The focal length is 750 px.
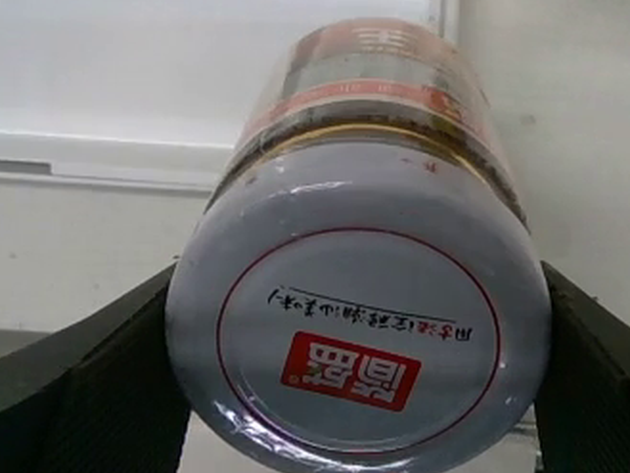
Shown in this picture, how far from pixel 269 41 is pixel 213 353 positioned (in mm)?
188

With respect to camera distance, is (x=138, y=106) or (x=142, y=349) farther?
(x=138, y=106)

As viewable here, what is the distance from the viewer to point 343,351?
119 mm

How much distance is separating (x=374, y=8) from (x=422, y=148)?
6.86 inches

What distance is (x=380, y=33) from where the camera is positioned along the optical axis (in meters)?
0.170

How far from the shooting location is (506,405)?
0.403 ft

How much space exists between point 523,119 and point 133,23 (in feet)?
0.510

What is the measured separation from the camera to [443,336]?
4.58 inches

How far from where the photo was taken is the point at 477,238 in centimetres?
10.8

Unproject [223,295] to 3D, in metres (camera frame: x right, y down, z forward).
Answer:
(-0.014, 0.009, 0.116)

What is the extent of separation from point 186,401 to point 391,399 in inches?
1.41

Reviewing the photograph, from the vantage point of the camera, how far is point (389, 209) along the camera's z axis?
10.7 centimetres

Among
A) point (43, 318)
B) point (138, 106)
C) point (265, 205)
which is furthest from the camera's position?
point (43, 318)

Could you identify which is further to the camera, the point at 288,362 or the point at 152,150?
the point at 152,150

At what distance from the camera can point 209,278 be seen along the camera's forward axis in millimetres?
115

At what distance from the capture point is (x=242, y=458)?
354mm

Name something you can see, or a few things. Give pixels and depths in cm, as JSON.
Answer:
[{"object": "squat silver-lidded jar", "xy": [357, 328], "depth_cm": 11.7}]

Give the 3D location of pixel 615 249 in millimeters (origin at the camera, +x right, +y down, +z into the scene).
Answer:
(123, 6, 296)
